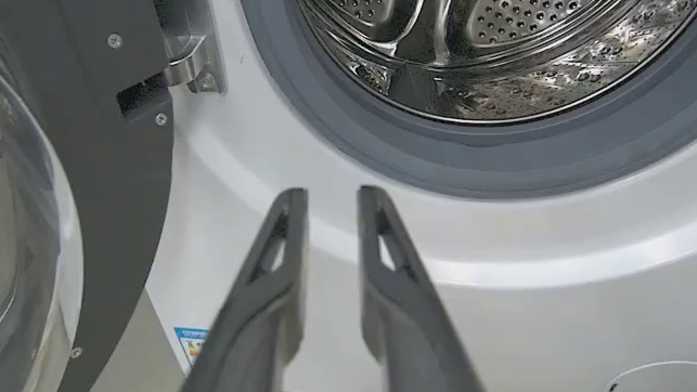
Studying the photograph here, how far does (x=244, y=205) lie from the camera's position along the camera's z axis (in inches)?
16.38

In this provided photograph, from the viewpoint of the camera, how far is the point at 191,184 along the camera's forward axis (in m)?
0.408

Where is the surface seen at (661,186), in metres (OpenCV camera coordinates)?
(0.227, -0.006, 0.383)

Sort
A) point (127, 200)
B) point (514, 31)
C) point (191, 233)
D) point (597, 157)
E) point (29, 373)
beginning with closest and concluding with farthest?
point (29, 373)
point (127, 200)
point (597, 157)
point (191, 233)
point (514, 31)

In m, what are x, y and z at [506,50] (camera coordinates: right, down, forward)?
(0.214, -0.198, 0.713)

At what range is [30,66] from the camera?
0.244 m

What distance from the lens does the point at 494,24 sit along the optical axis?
70.6cm

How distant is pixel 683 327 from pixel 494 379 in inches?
7.01

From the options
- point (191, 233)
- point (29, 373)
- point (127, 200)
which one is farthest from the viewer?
point (191, 233)

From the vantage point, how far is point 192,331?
0.545m

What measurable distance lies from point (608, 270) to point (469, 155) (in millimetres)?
143

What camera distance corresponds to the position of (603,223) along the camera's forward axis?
16.20 inches

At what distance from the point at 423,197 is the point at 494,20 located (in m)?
0.398

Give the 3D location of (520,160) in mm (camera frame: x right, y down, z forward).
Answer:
(131, -27, 406)

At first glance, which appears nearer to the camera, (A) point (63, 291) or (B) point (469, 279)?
(A) point (63, 291)

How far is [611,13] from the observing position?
0.646 meters

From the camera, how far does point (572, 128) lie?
16.44 inches

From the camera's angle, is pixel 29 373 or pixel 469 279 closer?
pixel 29 373

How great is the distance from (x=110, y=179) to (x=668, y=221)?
39.5 centimetres

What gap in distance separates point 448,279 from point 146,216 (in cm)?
24.5

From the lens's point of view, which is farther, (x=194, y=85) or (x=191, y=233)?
(x=191, y=233)

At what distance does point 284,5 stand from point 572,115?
0.826 ft

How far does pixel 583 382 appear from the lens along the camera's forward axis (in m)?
0.524
